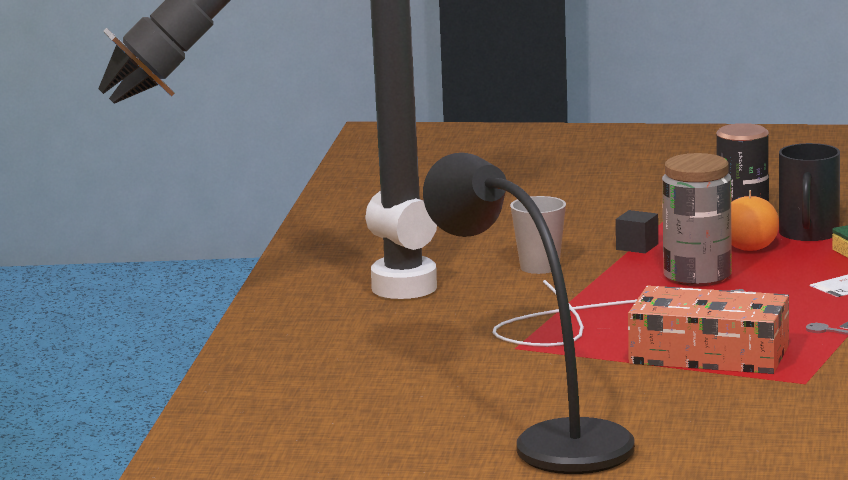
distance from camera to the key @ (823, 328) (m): 3.39
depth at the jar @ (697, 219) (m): 3.52
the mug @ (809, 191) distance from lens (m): 3.65
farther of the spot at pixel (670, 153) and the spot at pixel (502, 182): spot at pixel (670, 153)
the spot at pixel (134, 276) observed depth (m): 5.99
